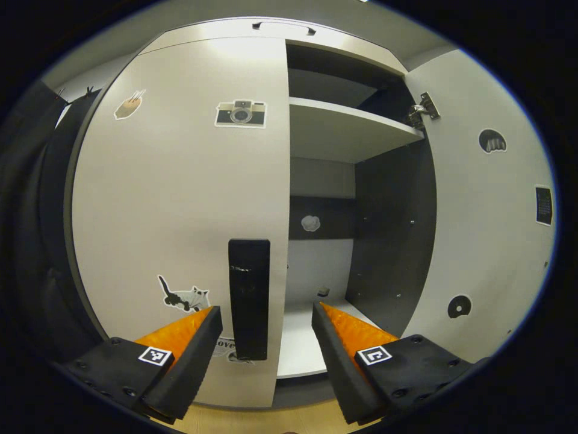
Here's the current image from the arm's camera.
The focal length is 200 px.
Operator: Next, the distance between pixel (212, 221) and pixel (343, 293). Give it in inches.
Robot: 20.1in
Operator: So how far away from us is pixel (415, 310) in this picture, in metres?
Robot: 0.250m
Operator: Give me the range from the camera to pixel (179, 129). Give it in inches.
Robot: 5.7in
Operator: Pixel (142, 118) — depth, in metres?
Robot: 0.133m
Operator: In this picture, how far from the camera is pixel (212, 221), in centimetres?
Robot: 15.4cm
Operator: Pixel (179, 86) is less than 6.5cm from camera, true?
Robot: no
